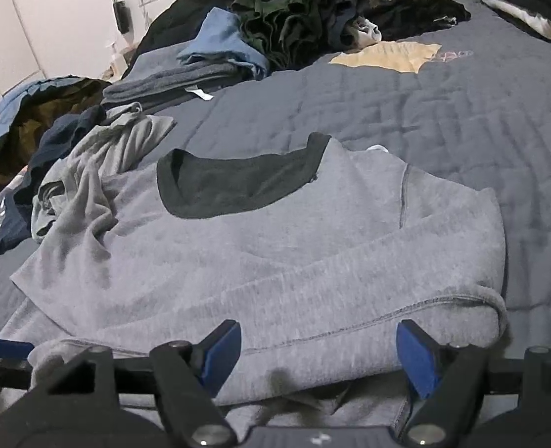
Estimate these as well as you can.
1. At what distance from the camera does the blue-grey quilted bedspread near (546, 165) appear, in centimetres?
About 28.5 centimetres
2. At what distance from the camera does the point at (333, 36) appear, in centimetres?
About 68.3 centimetres
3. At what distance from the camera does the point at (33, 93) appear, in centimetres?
About 101.3 centimetres
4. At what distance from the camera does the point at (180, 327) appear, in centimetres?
About 25.0 centimetres
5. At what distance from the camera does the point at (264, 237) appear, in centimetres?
About 32.5 centimetres
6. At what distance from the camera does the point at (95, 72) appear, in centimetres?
About 193.3 centimetres
